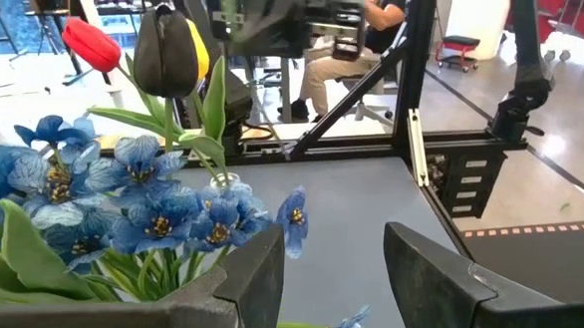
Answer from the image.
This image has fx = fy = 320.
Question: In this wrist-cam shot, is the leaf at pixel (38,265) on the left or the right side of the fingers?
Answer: Left, judging by the image.

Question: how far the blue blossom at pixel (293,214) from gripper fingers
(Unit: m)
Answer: Distance is 0.064 m.

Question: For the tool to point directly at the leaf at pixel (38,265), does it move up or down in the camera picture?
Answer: Shift down, then it points at the leaf at pixel (38,265).

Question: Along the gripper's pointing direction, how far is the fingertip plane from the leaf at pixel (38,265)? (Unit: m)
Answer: Still 0.006 m.

